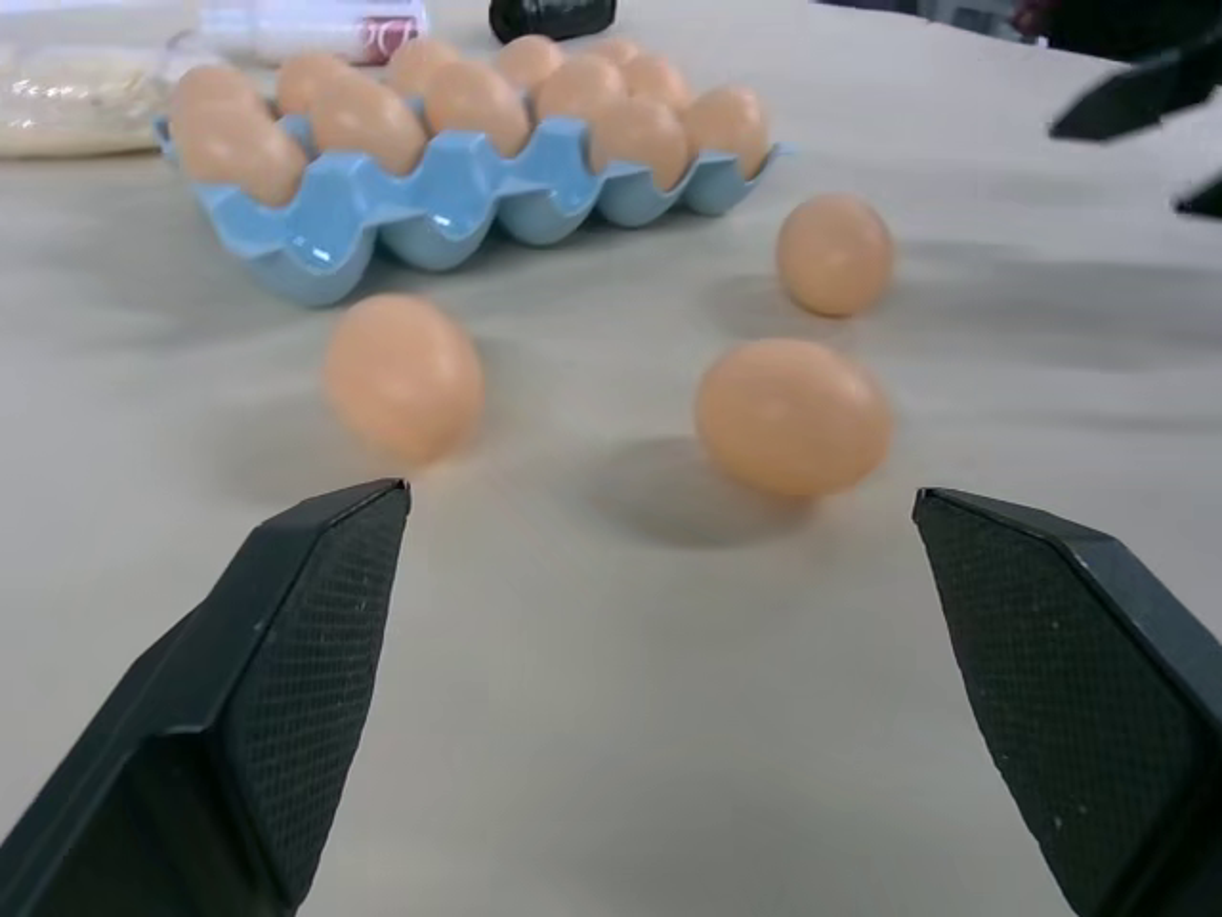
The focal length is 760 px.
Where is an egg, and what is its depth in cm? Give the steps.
Location: (791, 419)
Edges: (695, 419), (890, 419)
Size in pixels = 890 - 695 = 195 px
Physical size ≈ 4.9 cm
Depth = focal length * physical size / size in pixels = 760 * 4.9 / 195 = 19.1 cm
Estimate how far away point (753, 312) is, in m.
0.298
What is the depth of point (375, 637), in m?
0.091
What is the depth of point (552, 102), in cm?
30.8
